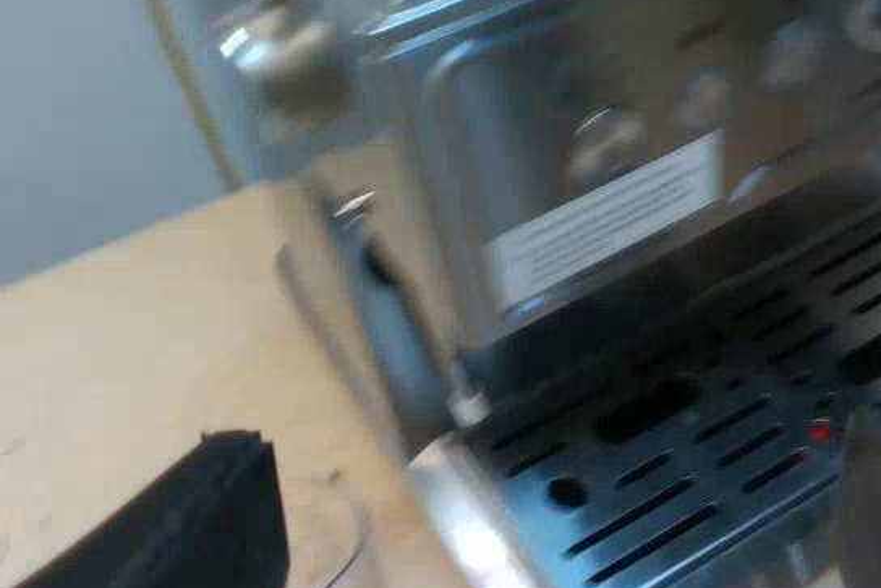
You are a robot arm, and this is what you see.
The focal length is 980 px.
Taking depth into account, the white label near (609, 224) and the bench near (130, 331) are 0.437 metres apart.
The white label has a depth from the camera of 0.259 metres.
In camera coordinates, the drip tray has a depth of 0.428 metres.
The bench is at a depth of 0.604 metres.
